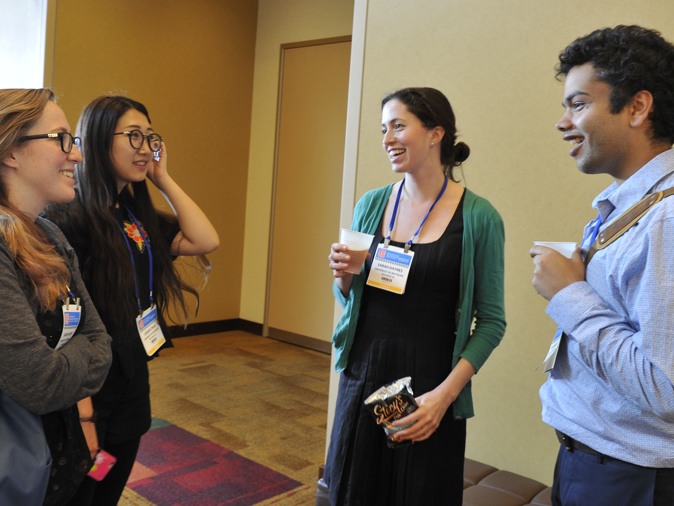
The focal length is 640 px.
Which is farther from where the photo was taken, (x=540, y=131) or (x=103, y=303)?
(x=540, y=131)

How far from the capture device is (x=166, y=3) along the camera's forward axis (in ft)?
17.9

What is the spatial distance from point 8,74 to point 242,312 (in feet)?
9.92

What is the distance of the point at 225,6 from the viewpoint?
19.3 ft

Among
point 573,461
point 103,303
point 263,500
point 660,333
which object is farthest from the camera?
point 263,500

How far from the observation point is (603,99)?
1180mm

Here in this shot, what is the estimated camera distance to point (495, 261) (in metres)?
1.75

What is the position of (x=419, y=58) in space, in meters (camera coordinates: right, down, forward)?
(0.35, -0.82, 2.67)

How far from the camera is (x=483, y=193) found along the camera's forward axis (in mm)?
2564

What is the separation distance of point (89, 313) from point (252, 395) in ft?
10.4

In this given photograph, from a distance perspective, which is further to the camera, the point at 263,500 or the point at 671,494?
the point at 263,500

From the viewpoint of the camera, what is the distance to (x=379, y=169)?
2722mm

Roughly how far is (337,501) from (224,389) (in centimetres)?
290

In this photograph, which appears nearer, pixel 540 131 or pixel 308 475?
pixel 540 131

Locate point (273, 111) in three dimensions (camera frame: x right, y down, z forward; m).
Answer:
(-0.61, -1.36, 6.08)

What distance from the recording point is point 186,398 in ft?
14.1

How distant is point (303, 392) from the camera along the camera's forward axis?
4.62 m

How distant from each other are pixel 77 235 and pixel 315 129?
13.8 ft

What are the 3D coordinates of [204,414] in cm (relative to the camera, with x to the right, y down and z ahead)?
(-84, 102, 403)

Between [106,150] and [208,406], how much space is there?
8.88 ft

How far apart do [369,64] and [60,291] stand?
187cm

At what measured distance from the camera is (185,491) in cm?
299

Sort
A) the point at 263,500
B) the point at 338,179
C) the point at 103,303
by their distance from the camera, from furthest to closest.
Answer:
1. the point at 338,179
2. the point at 263,500
3. the point at 103,303
